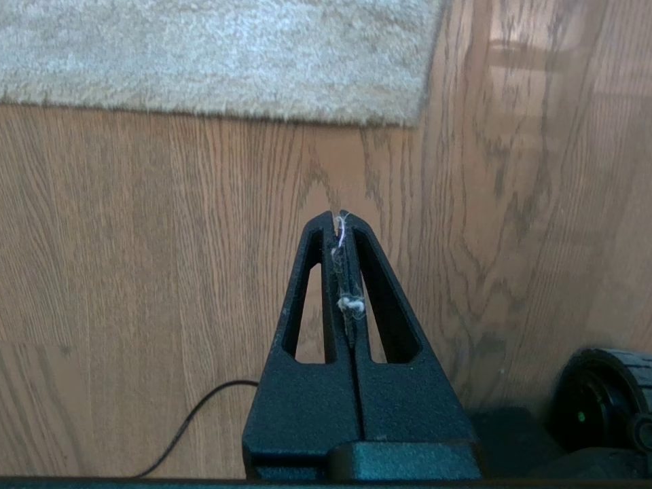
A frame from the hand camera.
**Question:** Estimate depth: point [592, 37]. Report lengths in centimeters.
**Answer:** 38.9

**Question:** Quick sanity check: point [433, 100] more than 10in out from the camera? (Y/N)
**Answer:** Y

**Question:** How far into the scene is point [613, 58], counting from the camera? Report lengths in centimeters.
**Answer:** 39.7

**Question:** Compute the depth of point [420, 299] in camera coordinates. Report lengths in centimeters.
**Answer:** 48.7

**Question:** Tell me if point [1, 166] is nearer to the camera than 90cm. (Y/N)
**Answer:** Y

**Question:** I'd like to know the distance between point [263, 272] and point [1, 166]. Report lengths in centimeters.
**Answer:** 28.3

